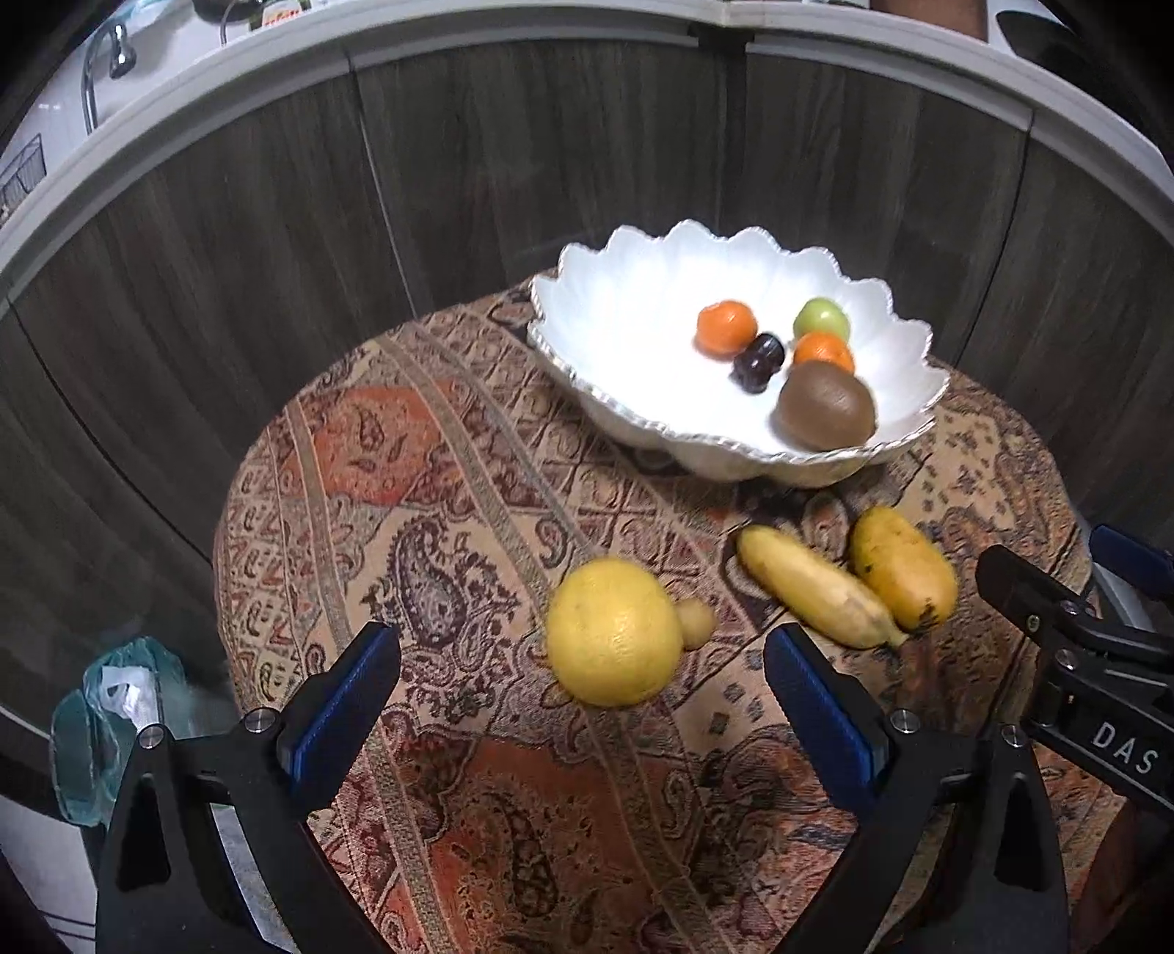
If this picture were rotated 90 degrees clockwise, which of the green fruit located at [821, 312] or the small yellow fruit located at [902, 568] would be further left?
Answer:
the small yellow fruit
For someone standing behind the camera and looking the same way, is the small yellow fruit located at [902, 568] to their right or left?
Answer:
right
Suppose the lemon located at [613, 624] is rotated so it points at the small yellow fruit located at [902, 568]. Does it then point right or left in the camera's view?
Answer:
right
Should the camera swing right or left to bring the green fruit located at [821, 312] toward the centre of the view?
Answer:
right
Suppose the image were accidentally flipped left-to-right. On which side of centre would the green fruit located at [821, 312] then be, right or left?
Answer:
left
